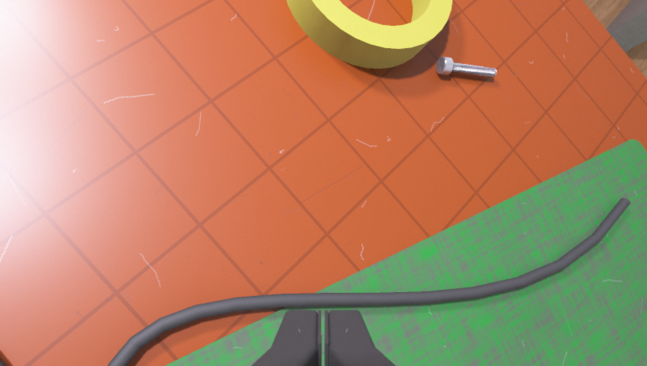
- You're looking through the wrist camera. How would you move to aim straight at the bolt? No need to be exact.
- right: 0.08 metres and up: 0.09 metres
- Looking down the gripper's axis, how far ahead of the tips is the bolt? No need to be exact.
- 0.17 metres
- Is the point at (410, 259) positioned less than 0.28 metres from the arm's fingertips? Write 1 for yes and 0 for no.
- 1
